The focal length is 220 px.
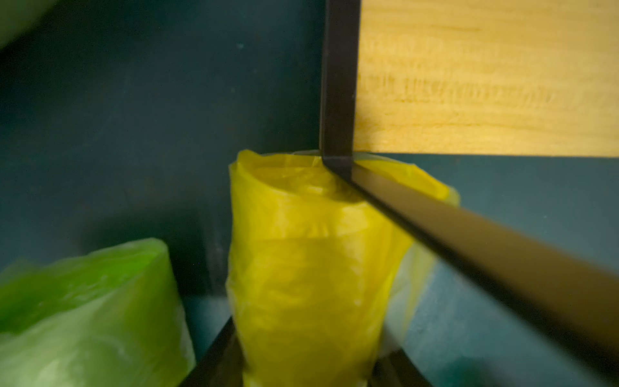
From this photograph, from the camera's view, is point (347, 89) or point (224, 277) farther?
point (224, 277)

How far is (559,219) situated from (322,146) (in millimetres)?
139

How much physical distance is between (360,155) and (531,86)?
0.071 metres

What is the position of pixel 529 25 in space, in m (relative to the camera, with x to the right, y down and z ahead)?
(0.082, -0.055, 0.079)

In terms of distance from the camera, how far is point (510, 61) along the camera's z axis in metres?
0.081

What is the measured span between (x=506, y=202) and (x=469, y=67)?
7.0 centimetres

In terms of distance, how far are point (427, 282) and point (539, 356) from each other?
110 millimetres

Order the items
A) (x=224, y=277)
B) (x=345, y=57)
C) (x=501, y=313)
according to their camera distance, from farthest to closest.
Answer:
1. (x=501, y=313)
2. (x=224, y=277)
3. (x=345, y=57)

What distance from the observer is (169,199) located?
0.088m

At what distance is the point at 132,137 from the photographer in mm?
81

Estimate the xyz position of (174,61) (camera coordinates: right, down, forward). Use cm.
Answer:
(-4.7, -4.2, 7.7)

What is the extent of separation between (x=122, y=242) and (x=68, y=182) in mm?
28

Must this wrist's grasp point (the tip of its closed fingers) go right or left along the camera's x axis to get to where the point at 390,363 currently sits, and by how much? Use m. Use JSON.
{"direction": "right", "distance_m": 0.023}

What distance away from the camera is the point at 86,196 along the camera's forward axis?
0.084 m

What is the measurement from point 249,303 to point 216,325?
6.1cm

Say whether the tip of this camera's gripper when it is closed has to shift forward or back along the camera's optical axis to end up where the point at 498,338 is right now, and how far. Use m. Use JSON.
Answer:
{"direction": "forward", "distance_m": 0.037}

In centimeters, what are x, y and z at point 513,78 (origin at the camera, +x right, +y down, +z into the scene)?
(7.9, -3.9, 8.2)

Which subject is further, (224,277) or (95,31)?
(224,277)

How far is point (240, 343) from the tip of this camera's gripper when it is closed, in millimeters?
35

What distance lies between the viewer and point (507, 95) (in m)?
0.083

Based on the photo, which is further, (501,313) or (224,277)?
(501,313)

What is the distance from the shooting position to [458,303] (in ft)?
0.396

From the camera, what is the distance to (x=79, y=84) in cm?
7.5

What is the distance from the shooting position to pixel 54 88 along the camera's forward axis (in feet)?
0.244

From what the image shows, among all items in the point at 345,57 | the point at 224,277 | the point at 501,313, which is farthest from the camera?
the point at 501,313

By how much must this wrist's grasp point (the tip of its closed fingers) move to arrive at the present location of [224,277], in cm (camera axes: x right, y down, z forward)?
(-3.7, -1.2, 0.4)

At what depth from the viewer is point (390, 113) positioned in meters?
0.078
